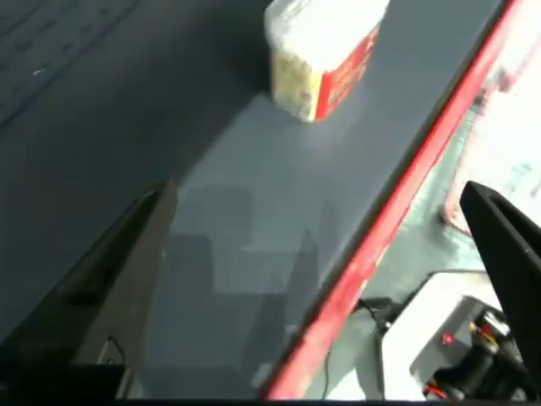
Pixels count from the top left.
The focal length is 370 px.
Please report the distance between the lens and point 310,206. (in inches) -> About 11.2 inches from the camera.
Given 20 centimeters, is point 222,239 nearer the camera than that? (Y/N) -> N
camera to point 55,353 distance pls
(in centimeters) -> Roughly 7.1 centimeters.
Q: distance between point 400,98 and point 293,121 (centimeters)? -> Around 9.3 centimeters.
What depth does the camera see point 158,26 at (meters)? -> It's 0.357 meters away.
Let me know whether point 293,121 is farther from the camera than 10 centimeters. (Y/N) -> Y
